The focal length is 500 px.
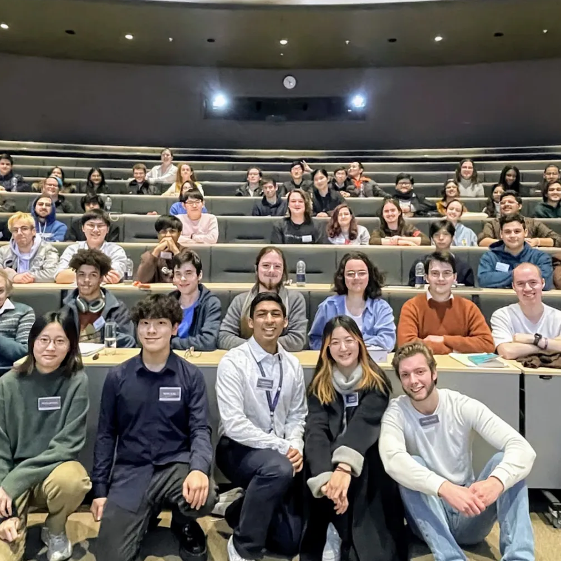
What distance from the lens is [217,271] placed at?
11.4 ft

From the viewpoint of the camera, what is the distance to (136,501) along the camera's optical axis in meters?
1.61

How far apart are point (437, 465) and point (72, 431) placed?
1248 millimetres

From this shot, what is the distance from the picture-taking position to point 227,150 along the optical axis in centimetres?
927

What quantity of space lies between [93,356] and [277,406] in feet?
2.62

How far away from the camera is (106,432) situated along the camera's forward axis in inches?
68.1

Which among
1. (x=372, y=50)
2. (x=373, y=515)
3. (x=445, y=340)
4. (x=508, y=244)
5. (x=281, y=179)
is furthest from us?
(x=372, y=50)

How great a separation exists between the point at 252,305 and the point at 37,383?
31.9 inches

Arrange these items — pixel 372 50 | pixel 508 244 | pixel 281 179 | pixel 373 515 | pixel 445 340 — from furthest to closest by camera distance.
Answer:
pixel 372 50
pixel 281 179
pixel 508 244
pixel 445 340
pixel 373 515

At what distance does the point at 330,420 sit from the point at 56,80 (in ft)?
31.5

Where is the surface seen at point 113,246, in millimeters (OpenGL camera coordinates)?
(-1108, 225, -3279)

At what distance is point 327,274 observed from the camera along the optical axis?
3467 millimetres

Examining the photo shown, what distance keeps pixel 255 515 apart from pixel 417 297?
51.6 inches

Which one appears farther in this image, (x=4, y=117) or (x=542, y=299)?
(x=4, y=117)

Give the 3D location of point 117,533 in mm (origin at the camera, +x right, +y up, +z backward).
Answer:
(-511, -795, -1555)

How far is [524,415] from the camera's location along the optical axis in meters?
1.95

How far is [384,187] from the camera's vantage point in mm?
6522

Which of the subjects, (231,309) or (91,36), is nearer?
(231,309)

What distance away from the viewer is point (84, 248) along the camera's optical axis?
3277mm

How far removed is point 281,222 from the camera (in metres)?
4.11

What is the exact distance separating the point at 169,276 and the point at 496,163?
20.5ft

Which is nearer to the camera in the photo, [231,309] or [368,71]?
[231,309]

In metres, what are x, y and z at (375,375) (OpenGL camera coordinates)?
(0.34, -0.34, -1.77)
